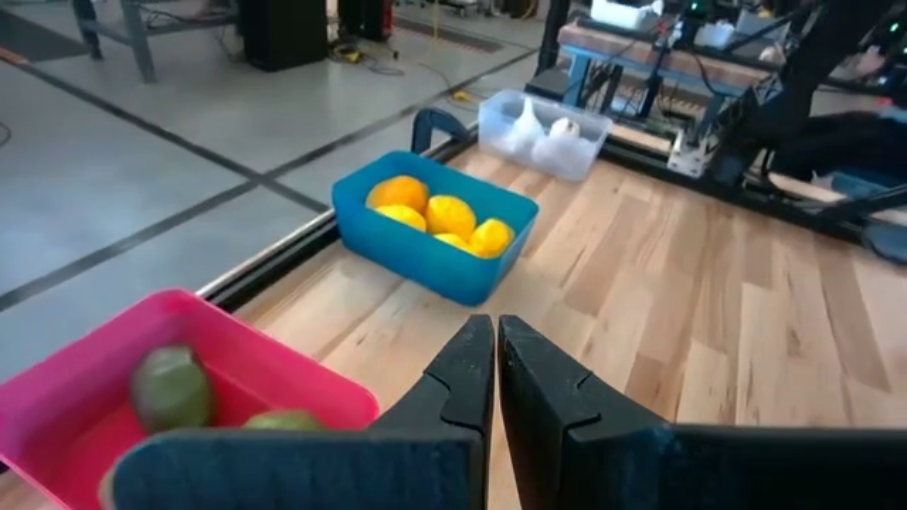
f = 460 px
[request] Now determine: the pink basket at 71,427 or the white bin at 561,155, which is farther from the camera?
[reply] the white bin
